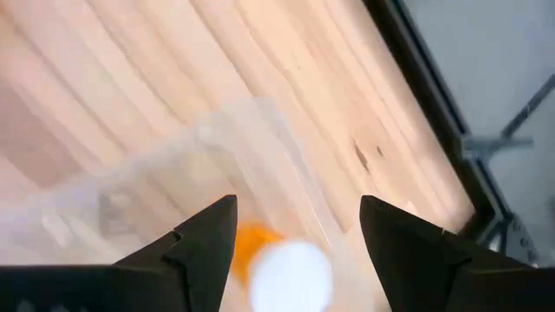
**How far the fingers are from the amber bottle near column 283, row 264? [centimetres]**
5.1

